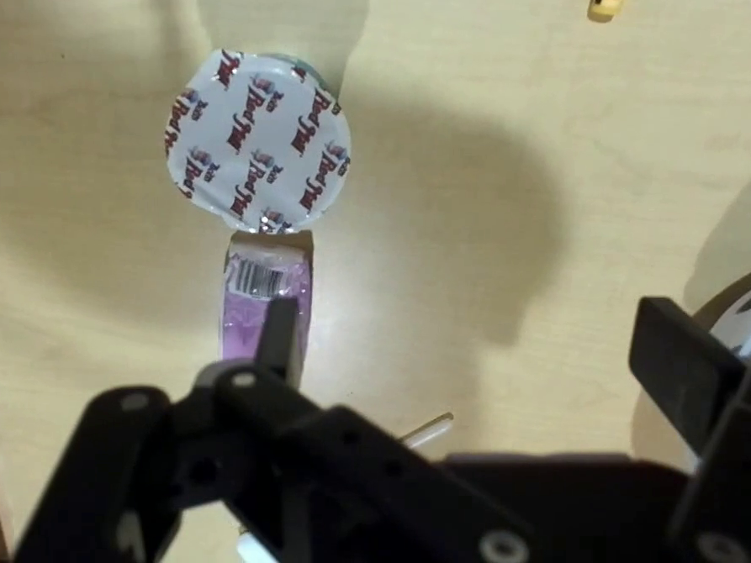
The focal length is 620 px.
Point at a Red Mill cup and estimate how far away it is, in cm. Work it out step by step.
Pixel: (255, 131)
Edges: (181, 92), (340, 189)
Apparent size = sqrt((340 - 181)**2 + (189 - 92)**2) = 186 px
Actual size ~ 9.4 cm
Depth = focal length * actual size / apparent size = 620 * 9.4 / 186 = 31.3 cm
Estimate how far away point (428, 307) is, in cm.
46.8
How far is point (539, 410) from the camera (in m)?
0.516
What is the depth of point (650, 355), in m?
0.152
